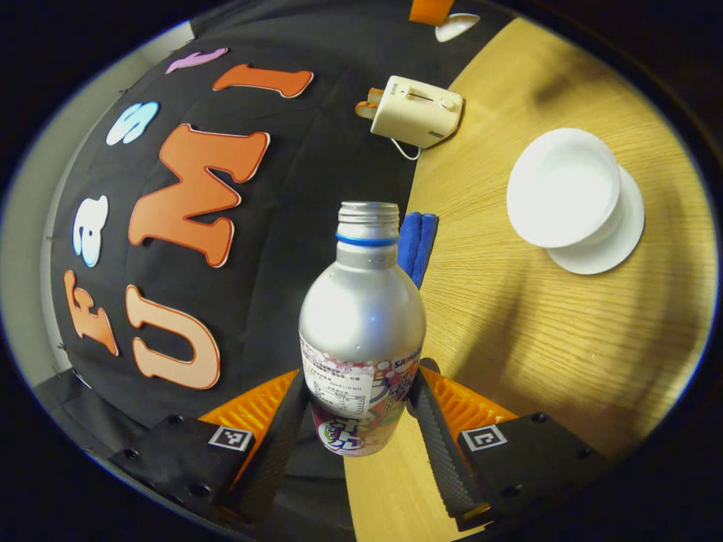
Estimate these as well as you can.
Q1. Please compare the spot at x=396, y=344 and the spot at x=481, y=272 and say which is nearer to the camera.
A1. the spot at x=396, y=344

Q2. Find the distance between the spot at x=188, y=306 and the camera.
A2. about 361 millimetres

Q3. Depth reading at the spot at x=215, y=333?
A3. about 379 millimetres

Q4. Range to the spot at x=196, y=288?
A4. about 363 millimetres

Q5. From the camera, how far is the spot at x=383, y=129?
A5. about 347 millimetres

